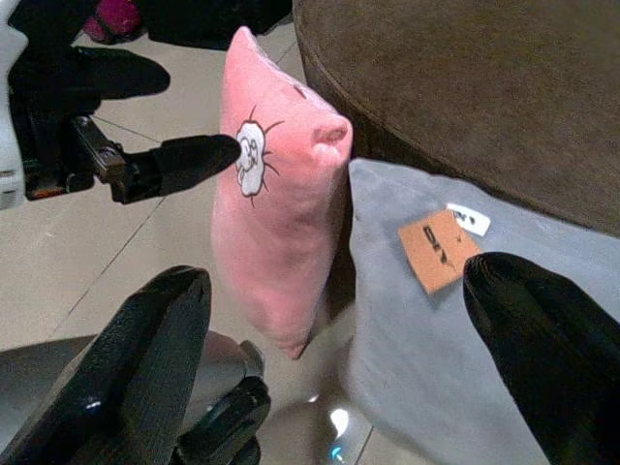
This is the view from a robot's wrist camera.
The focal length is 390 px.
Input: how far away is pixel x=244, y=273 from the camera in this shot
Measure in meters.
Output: Estimated at 0.499 m.
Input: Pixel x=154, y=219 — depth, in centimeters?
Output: Approximately 80.4 cm.
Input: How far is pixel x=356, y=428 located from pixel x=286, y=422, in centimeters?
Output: It's about 10.3 cm.
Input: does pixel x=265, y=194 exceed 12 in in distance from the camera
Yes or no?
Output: yes
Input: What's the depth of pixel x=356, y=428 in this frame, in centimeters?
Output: I'd estimate 55.7 cm.
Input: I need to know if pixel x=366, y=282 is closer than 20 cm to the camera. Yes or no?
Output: no
